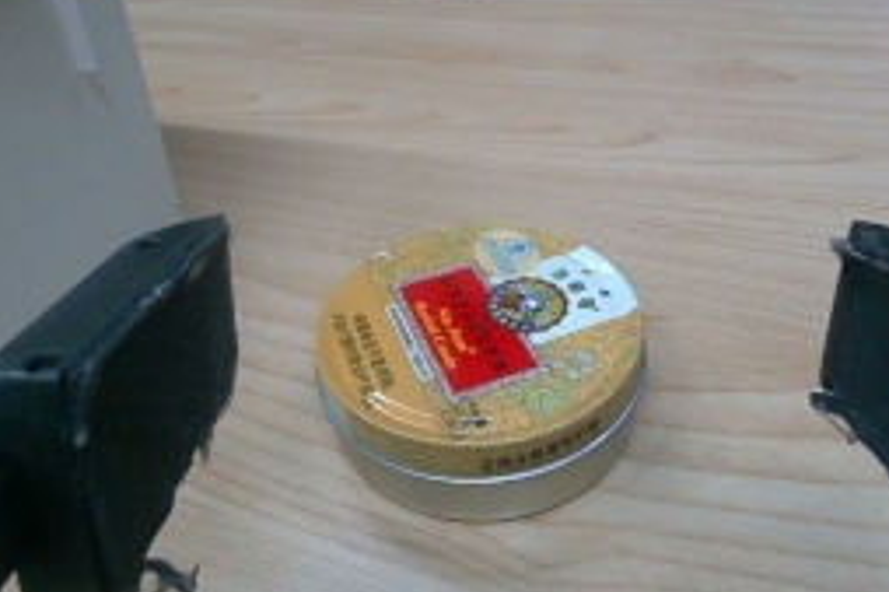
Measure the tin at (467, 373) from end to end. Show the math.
Real size ≈ 6.5 cm
Opposite edges: (320, 373), (642, 373)
Apparent size = 642 − 320 = 322 px
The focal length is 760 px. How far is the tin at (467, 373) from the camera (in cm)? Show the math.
Distance = focal length × real size / apparent size = 760 × 6.5 / 322 = 15.3 cm
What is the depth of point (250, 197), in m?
0.262
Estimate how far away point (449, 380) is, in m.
0.152
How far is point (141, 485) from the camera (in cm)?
7.4
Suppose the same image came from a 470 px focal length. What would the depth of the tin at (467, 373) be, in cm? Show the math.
Distance = focal length × real size / apparent size = 470 × 6.5 / 322 = 9.5 cm
